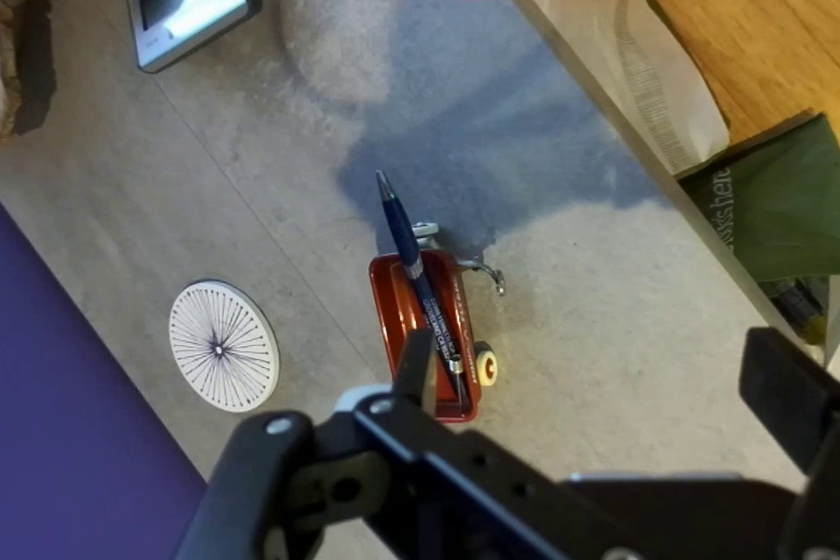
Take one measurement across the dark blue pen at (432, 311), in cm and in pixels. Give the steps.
Actual span ≈ 13.9 cm
Endpoints: (379, 170), (467, 404)
Apparent span = sqrt((467 - 379)^2 + (404 - 170)^2) = 250 px
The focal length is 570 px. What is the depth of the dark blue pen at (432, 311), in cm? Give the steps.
Distance from the camera = focal length * actual span / apparent span = 570 * 13.9 / 250 = 31.7 cm
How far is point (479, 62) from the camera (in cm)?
31.0
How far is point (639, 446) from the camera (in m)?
0.328
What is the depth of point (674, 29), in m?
0.956
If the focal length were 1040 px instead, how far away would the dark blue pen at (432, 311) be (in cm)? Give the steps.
Distance from the camera = focal length * actual span / apparent span = 1040 * 13.9 / 250 = 57.8 cm
